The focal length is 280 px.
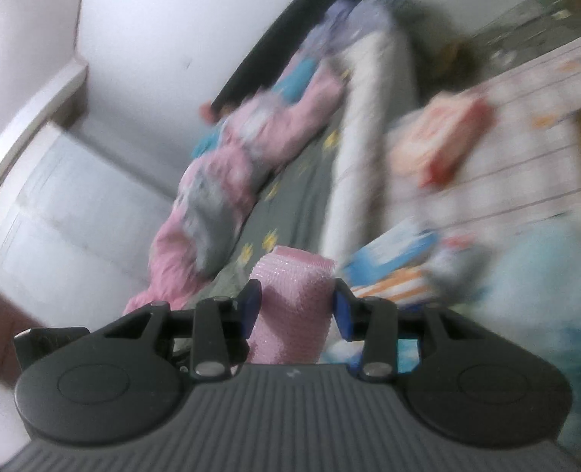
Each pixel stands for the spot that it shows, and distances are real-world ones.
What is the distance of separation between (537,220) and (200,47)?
2.48m

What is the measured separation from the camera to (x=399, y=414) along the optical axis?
45 millimetres

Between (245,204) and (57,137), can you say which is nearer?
(245,204)

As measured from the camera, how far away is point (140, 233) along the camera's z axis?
2.77 m

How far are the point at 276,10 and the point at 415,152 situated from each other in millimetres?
1714

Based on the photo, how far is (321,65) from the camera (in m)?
1.14

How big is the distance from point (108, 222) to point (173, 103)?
1.42 metres

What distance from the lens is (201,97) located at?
241.2cm

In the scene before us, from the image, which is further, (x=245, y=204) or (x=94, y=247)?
(x=94, y=247)

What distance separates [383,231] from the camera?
1.590 ft

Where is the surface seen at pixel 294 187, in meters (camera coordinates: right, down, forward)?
(0.012, -0.152, 0.884)

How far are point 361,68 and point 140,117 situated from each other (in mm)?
2988

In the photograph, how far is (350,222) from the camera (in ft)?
1.66

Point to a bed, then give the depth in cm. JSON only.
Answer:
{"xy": [301, 200], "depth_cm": 78.5}

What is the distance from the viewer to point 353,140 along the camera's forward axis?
68.0cm

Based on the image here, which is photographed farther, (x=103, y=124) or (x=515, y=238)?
(x=103, y=124)

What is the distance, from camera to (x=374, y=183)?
1.713 ft

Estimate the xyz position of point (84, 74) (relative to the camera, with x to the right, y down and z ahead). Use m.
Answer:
(-2.576, -1.962, 2.427)
